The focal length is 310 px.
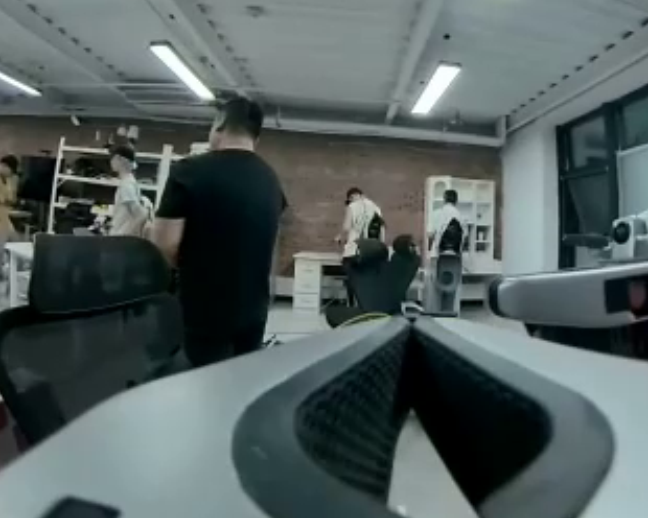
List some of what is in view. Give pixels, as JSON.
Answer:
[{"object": "chair", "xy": [78, 351]}]

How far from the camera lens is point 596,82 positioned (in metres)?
1.952

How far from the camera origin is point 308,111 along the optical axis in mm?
4280

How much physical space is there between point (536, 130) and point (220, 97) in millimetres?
4298

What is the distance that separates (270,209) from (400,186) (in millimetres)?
3582

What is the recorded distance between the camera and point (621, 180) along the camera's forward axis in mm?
2254

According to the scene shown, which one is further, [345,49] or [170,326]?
[345,49]

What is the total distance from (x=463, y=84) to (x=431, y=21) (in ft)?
5.108

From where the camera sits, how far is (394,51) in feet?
8.338

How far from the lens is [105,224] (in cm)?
417.2

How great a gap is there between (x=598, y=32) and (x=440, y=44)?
1.461 m

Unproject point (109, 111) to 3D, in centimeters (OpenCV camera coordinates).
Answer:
(-362.2, -212.2, 451.4)

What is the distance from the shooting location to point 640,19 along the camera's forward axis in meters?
1.172

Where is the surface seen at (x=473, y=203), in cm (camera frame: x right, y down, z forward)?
(213.4, -72.8, 417.0)

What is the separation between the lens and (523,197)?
11.946ft

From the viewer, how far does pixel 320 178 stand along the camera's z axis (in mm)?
4511

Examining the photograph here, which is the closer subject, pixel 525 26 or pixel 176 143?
pixel 525 26

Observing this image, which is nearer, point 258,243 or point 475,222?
point 258,243
